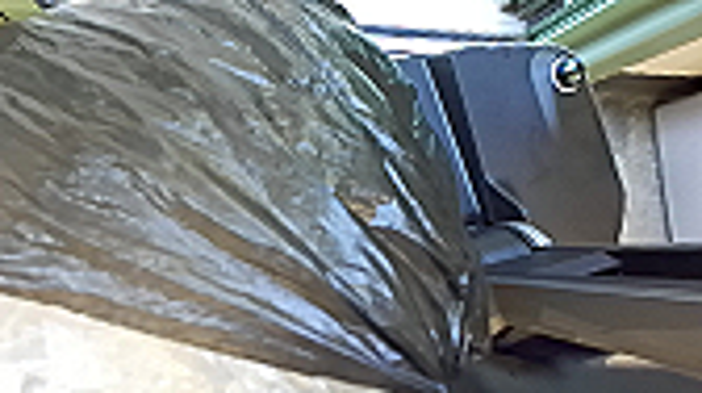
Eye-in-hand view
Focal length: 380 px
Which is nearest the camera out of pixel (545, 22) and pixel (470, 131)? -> It looks like pixel (470, 131) is nearer.
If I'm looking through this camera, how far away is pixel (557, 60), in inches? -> Pixel (557, 60) sits about 21.5 inches away.
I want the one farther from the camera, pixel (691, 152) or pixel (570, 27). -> Looks like pixel (691, 152).
